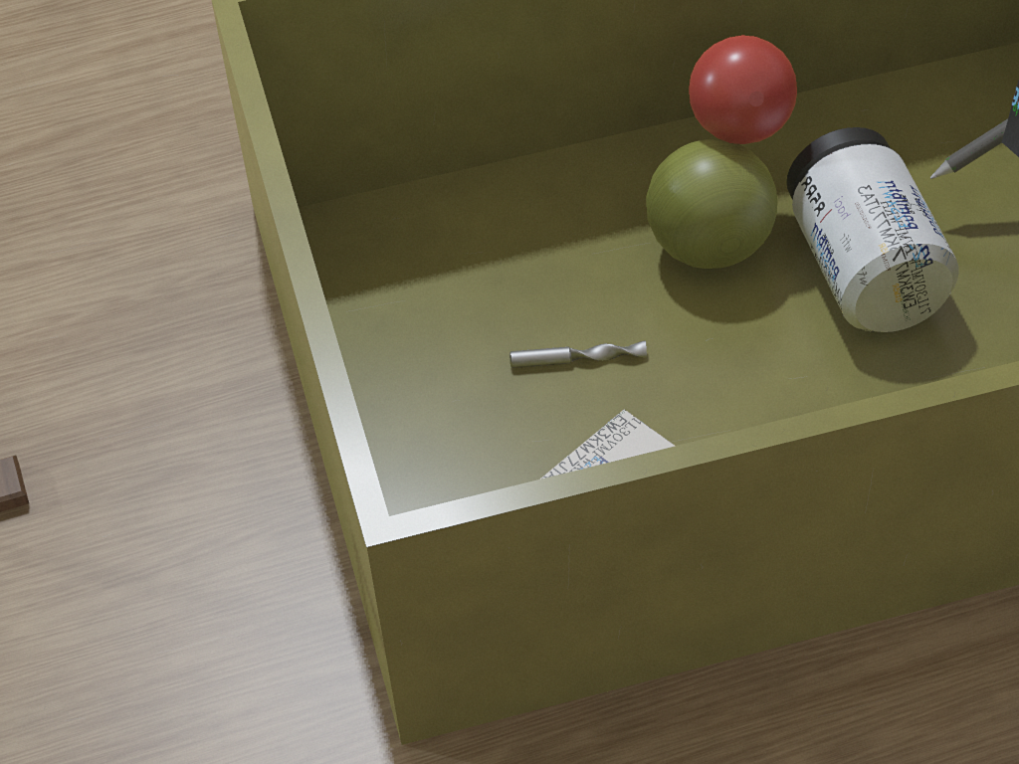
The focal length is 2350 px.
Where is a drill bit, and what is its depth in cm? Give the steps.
Pixel: (572, 354)
Opposite edges: (509, 359), (644, 349)
Span in the image = sqrt((644 - 509)^2 + (359 - 349)^2) = 135 px
True span: about 7.7 cm
Distance = focal length * true span / span in the image = 2350 * 7.7 / 135 = 134.0 cm
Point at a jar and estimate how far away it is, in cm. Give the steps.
Pixel: (871, 231)
Opposite edges: (824, 135), (917, 322)
Span in the image = sqrt((917 - 824)^2 + (322 - 135)^2) = 209 px
True span: about 12.1 cm
Distance = focal length * true span / span in the image = 2350 * 12.1 / 209 = 136.1 cm
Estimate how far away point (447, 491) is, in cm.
128.4
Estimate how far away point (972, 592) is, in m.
1.220
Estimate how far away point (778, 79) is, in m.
1.319
